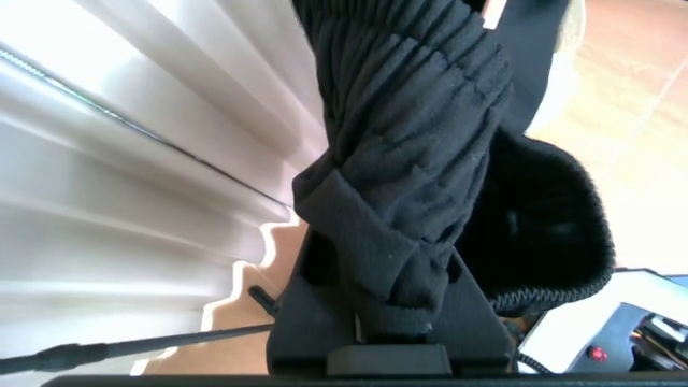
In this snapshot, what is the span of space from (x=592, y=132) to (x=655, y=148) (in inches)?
6.90

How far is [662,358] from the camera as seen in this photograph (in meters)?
0.78

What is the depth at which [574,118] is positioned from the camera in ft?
3.97

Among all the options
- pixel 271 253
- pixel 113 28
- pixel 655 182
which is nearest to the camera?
pixel 113 28

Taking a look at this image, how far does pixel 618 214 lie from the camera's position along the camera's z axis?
108.4cm

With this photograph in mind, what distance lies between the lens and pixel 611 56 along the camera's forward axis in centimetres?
123.2

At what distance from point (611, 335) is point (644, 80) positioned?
35.15 inches

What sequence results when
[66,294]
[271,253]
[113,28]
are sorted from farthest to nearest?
1. [271,253]
2. [66,294]
3. [113,28]

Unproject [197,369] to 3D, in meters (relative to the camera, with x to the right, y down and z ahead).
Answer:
(-0.561, 0.693, 1.358)

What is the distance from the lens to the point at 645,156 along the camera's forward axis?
110.7 centimetres

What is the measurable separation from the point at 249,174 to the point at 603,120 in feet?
3.90

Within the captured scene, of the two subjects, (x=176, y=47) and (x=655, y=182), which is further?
(x=655, y=182)

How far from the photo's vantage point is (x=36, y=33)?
50.4cm

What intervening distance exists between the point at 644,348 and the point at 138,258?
4.103ft

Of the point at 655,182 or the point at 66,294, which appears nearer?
the point at 66,294

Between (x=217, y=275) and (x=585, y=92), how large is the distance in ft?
4.77

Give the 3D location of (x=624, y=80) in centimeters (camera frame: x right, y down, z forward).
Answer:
(97.1, -38.4, 119.5)

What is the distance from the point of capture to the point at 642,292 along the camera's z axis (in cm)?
78.7

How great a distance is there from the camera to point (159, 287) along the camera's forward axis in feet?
3.42

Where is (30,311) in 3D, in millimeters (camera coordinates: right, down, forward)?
(-672, 259, 754)

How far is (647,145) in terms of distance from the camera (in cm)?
111.5

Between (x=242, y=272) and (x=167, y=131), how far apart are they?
0.79 metres

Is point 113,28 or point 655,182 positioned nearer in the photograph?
point 113,28
